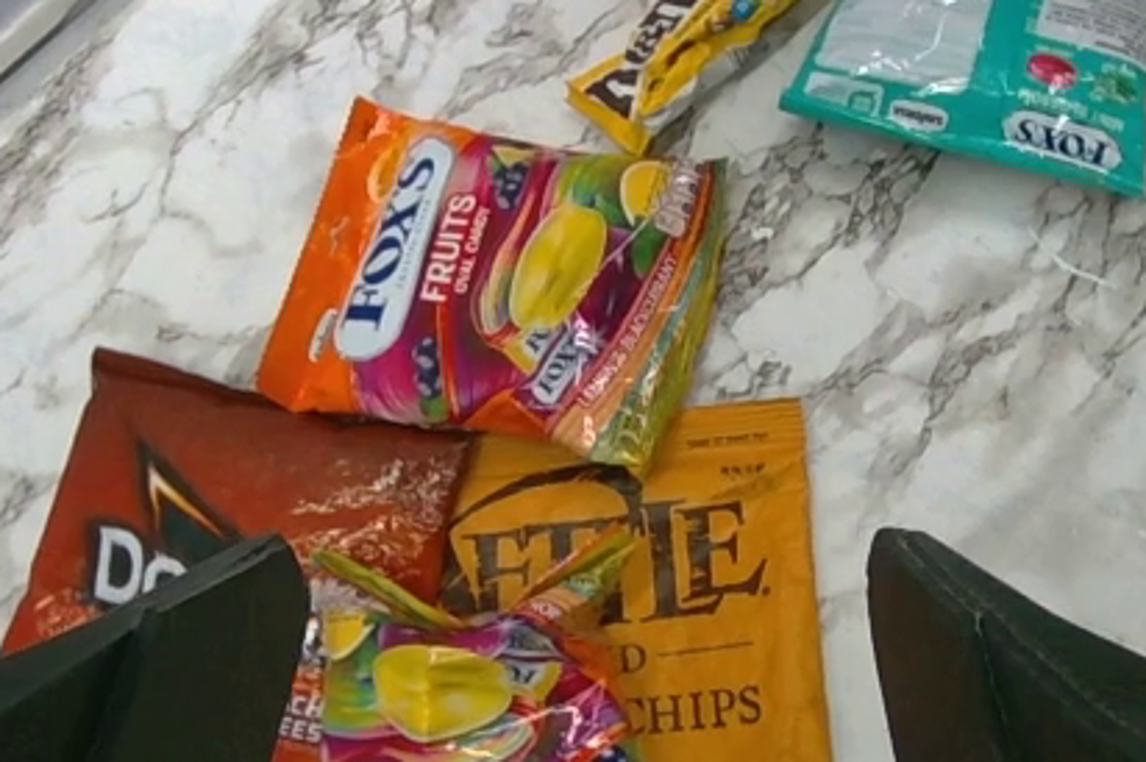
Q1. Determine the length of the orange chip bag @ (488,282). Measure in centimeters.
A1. 16.5 cm end to end.

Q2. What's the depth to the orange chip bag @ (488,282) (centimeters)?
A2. It's 40.7 cm away.

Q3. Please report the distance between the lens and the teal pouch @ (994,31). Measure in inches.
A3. That's 15.8 in.

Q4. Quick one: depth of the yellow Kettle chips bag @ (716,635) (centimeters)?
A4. Looks like 39.0 cm.

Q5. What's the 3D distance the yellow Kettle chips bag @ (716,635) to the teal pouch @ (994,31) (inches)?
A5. Looks like 9.6 in.

